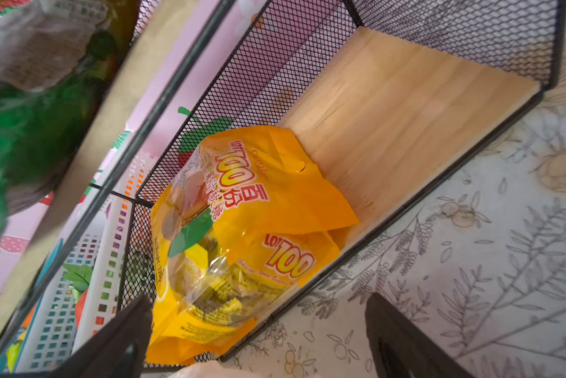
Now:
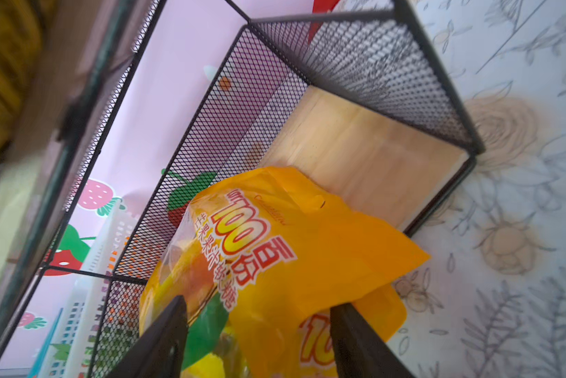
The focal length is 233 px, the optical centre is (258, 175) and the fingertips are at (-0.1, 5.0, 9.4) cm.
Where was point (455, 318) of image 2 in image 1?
[502, 229]
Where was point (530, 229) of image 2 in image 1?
out of view
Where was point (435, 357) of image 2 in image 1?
[478, 261]
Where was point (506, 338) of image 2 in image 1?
[552, 242]
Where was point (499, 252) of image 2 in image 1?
[555, 174]
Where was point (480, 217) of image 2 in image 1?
[538, 146]
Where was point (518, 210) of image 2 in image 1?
out of view
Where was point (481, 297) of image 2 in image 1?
[531, 212]
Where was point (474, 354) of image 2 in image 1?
[518, 257]
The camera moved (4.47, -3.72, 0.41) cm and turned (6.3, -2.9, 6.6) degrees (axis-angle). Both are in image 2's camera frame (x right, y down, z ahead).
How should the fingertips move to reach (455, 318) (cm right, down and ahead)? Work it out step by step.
In image 1: (502, 229)
Lens distortion: small
Corrected for the turn = (502, 229) rotated by (-6.3, 2.9, -6.6) degrees = (542, 229)
Shift in y = 229 - 318 = -89 px
Pixels from centre = 229 - 175 = 54 px
Depth = (focal length · move down - pixels from centre · move ahead) / shift = (233 · (-3.72) - 54 · 0.41) / (-89) = (-866.76 - 22.14) / (-89) = -888.9 / (-89) = 10.0 cm
Right of the camera ≈ 8.5 cm
Down from the camera ≈ 5.8 cm
Offset = (right, down, depth) - fingertips = (8.5, 5.8, 10.0) - (-0.1, 5.0, 9.4) = (8.6, 0.8, 0.6) cm
Is that point where the fingertips would close? no
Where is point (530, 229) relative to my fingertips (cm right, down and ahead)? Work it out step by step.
In image 1: out of view, so can't triangulate
Depth by eye ≈ 9.8 cm
Right of the camera = (x - centre x) · depth / focal length = (530 - 258) · 9.8 / 233 = 11.4 cm
Down from the camera = (y - centre y) · depth / focal length = (229 - 175) · 9.8 / 233 = 2.3 cm
Offset = (right, down, depth) - fingertips = (11.4, 2.3, 9.8) - (-0.1, 5.0, 9.4) = (11.5, -2.7, 0.4) cm
Is that point where the fingertips would close? no
